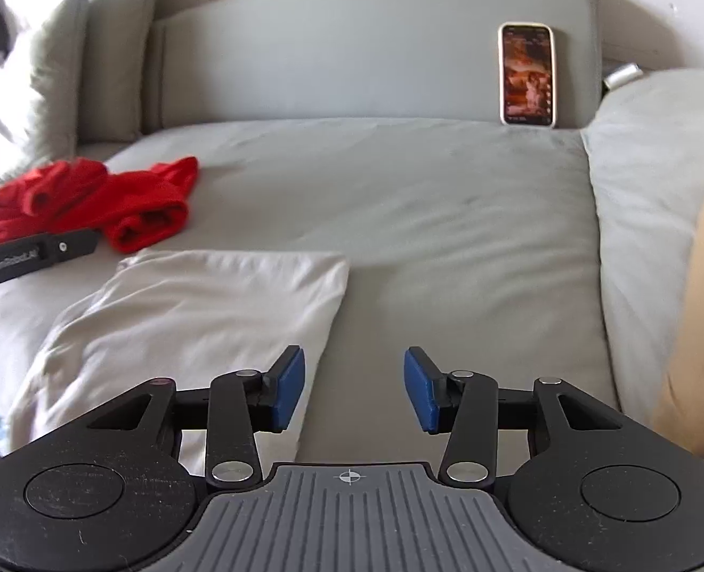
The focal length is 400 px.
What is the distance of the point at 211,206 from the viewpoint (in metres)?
0.416

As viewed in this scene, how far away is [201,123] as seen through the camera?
72.1 cm

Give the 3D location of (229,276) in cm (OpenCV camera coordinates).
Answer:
(-9.2, -0.7, 29.2)

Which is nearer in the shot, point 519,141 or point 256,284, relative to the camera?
point 256,284

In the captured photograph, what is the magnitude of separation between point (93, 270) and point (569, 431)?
0.416 metres

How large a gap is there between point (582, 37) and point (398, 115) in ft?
0.994

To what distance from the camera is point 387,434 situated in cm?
18.1

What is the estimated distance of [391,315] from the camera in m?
0.243

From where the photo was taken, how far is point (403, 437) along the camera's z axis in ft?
0.586

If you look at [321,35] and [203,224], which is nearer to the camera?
[203,224]

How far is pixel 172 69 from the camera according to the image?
70.2 centimetres

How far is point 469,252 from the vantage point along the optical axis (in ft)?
0.949

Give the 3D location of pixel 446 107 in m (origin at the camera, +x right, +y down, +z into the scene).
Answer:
(0.135, -0.254, 0.524)

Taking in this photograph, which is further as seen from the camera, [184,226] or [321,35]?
[321,35]

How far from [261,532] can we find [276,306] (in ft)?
0.724

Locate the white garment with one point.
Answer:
(197, 325)

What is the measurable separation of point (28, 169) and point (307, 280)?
826 millimetres

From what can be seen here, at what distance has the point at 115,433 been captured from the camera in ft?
0.212
